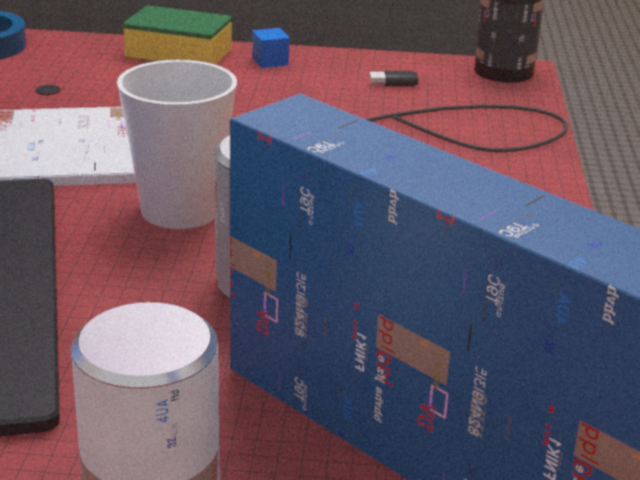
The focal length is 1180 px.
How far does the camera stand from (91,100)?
114.7cm

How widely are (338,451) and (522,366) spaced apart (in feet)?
0.517

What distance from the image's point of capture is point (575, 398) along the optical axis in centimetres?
56.5

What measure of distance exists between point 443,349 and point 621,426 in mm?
106

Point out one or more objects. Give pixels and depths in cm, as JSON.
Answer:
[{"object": "cube", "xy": [270, 48], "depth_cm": 123.2}, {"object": "plug", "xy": [395, 78], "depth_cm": 119.8}]

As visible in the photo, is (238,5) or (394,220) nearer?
(394,220)

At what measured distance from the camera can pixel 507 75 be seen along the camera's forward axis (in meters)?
1.223

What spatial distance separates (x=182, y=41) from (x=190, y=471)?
2.306ft

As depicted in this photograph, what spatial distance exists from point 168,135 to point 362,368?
29.1 cm

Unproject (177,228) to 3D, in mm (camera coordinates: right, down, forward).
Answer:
(-112, -9, 927)

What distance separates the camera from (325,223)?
0.650 metres

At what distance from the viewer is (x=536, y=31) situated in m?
1.212

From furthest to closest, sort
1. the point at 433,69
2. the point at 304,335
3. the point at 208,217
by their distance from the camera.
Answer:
1. the point at 433,69
2. the point at 208,217
3. the point at 304,335

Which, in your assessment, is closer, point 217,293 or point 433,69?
point 217,293

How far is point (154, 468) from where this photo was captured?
594 mm

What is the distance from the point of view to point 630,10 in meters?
3.756

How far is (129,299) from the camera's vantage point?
834 millimetres

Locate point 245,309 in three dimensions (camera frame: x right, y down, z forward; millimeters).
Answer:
(-46, 43, 729)
